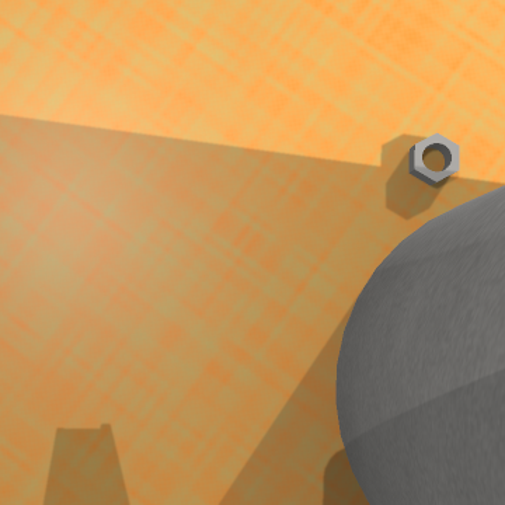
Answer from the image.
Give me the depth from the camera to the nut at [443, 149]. 184 mm
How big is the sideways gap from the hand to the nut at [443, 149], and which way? right: 48 mm
